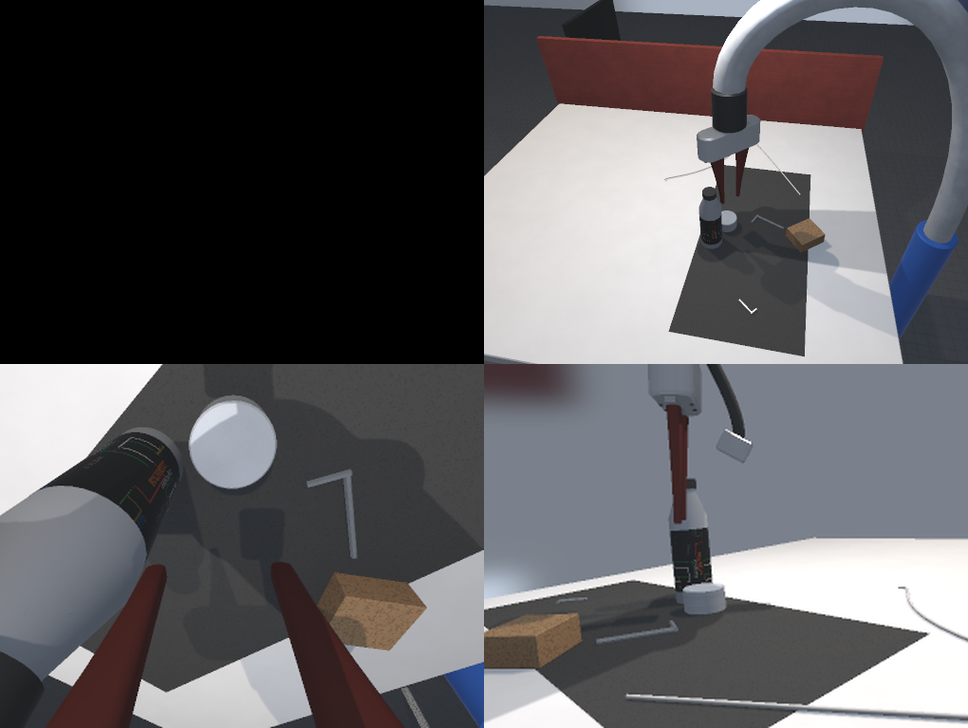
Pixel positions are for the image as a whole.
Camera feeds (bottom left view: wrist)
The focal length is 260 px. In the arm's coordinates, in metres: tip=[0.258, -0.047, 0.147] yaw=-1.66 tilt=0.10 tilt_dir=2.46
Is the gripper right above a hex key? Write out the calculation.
Hex key: pixel (348, 503)
Spot straight below the gripper: (223, 483)
Error right in the image ≈ 0.089 m
Error up in the image ≈ -0.025 m
Image right, in the arm's axes = (cos(yaw), sin(yaw)) = (cos(-1.66), sin(-1.66)) = (-0.089, -0.996)
Image up, in the arm's axes = (-sin(yaw), cos(yaw)) = (0.996, -0.089)
Move = error right × image right + error up × image up = 0.089 × (-0.089, -0.996) + (-0.025) × (0.996, -0.089) = (-0.033, -0.086) m
New position = tip + move = (0.258, -0.047) + (-0.033, -0.086) = (0.225, -0.133) m
Distance to move = √((-0.033)² + (-0.086)²) = 0.092 m
Lined up (within 0.02 m)? 0.092 ≥ 0.02, so no
